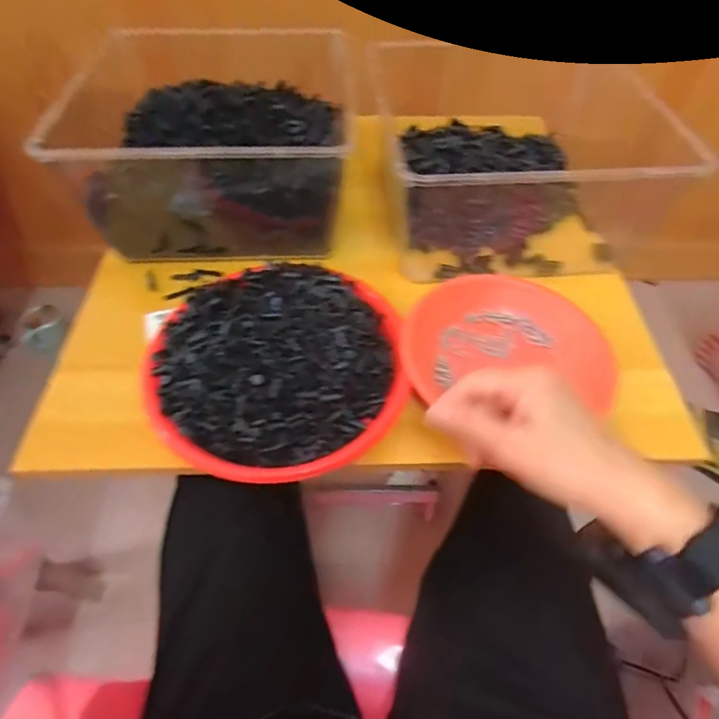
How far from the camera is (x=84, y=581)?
0.788 meters

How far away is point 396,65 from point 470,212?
0.446 m

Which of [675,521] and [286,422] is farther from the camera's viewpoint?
[286,422]

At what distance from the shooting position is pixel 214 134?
62.7 cm

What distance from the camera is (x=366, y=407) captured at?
1.380 ft

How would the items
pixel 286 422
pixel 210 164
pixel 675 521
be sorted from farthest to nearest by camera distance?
pixel 210 164 → pixel 286 422 → pixel 675 521

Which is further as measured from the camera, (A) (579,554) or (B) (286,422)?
(A) (579,554)

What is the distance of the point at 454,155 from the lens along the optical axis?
0.622 metres

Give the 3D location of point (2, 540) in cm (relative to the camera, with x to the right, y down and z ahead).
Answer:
(-41.4, 20.9, 55.1)

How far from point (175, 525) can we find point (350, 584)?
0.570 meters

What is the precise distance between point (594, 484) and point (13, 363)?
120.6 cm

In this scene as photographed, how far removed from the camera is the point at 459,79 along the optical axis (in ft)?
3.042

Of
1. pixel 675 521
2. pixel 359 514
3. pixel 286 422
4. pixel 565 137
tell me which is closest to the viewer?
pixel 675 521

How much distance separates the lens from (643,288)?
1.237 metres

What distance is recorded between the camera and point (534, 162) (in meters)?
0.644

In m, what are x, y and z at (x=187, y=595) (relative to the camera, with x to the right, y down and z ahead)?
(-0.142, 0.195, 0.392)

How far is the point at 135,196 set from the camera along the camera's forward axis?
522 millimetres

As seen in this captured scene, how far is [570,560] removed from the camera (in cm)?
47.3

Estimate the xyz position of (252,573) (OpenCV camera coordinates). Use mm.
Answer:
(-88, 177, 392)

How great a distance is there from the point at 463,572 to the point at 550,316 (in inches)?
11.00

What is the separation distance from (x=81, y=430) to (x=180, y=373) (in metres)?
0.111

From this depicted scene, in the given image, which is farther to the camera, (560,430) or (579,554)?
(579,554)

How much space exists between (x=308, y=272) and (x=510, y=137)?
1.219ft
